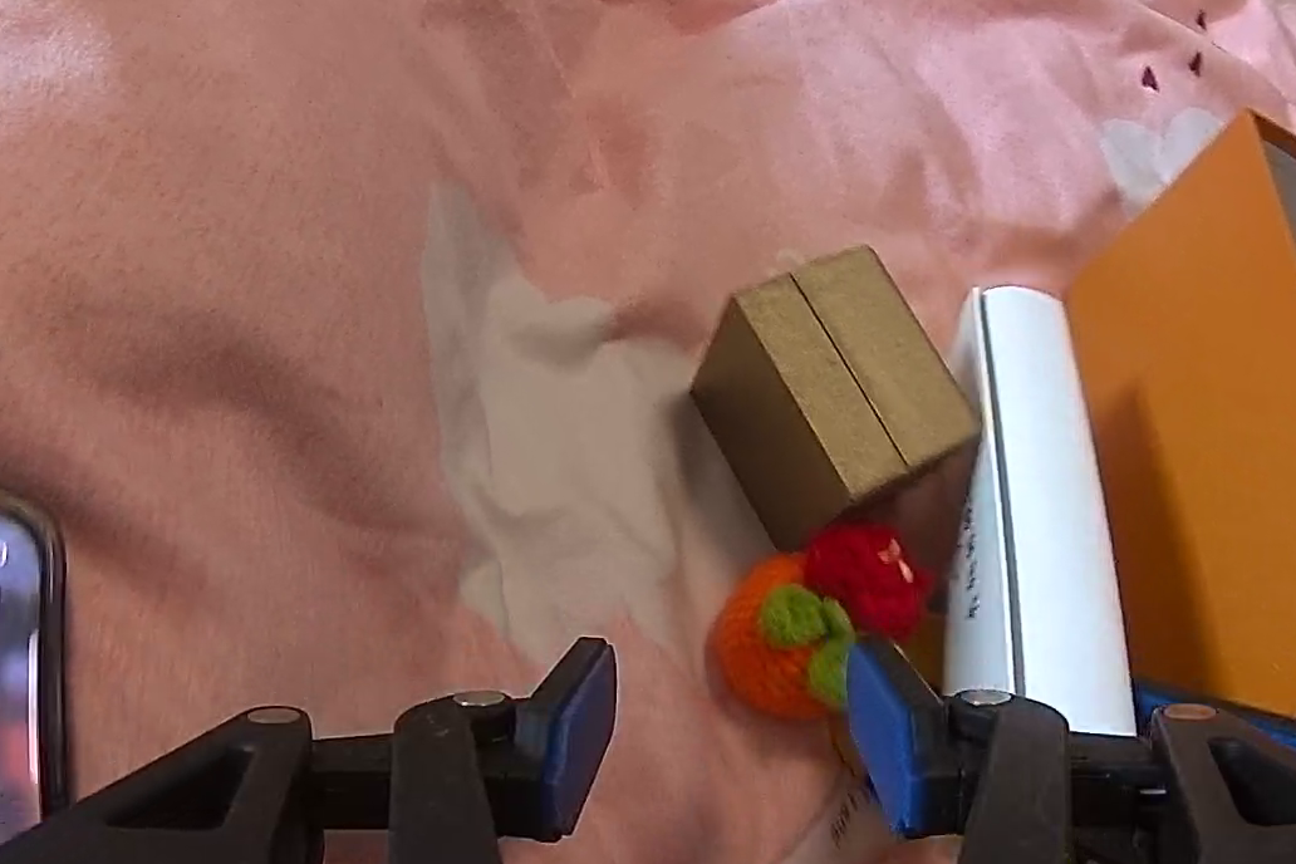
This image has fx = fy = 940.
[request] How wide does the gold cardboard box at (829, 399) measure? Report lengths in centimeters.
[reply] 6.3 cm
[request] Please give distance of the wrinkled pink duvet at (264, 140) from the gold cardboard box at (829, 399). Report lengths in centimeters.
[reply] 13.8 cm
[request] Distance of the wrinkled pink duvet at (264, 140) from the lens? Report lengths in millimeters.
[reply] 144 mm
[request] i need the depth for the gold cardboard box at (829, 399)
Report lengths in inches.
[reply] 8.8 in
